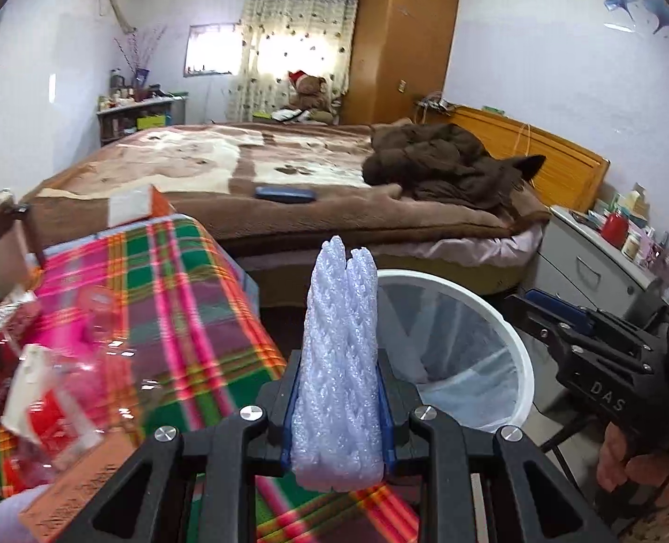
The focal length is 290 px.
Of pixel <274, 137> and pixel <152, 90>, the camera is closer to pixel <274, 137>.
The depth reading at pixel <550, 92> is 90.2 cm.
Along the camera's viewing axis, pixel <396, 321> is 37.8 cm out.
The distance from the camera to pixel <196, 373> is 19.8 cm.
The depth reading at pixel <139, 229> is 34.0 cm.
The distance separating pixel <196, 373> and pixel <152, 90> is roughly 259.1 cm.
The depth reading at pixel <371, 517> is 13.0 cm.
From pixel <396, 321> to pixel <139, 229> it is 38.3 cm.
